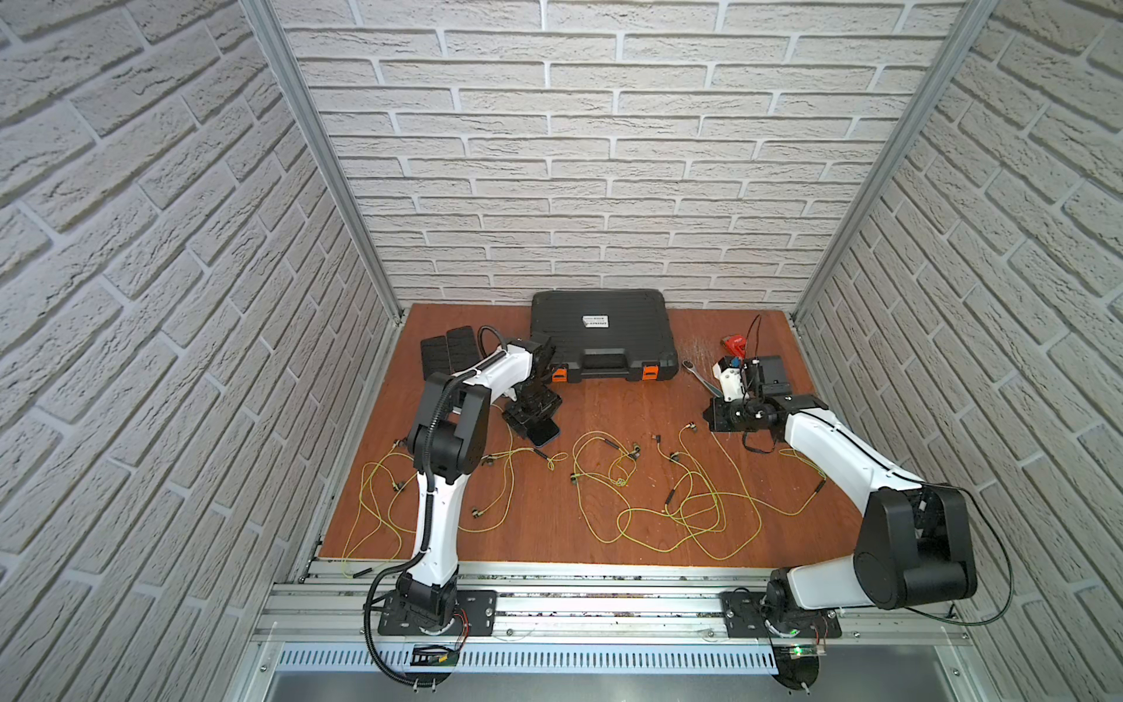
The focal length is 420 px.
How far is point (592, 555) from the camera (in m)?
0.824
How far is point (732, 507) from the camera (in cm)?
88.5
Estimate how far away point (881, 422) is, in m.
0.944
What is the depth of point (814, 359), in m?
1.203
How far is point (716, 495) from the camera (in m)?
0.895
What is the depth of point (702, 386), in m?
1.073
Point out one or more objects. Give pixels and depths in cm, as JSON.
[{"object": "purple-edged smartphone", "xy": [435, 360], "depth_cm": 111.2}, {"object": "black plastic tool case", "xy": [622, 329], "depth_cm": 109.9}]
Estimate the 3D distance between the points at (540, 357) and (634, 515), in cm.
38.3
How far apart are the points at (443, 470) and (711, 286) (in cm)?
90.9
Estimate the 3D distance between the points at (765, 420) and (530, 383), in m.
0.429
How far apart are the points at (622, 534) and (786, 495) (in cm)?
36.6
